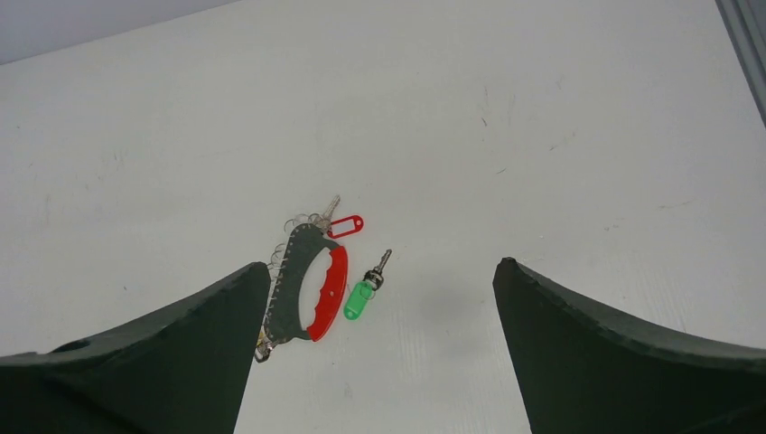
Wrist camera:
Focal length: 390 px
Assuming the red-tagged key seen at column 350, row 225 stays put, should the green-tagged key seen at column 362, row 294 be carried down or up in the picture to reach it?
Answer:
Up.
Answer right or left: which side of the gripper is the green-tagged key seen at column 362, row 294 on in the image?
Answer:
Left.
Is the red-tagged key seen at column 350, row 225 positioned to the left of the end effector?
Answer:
Yes.
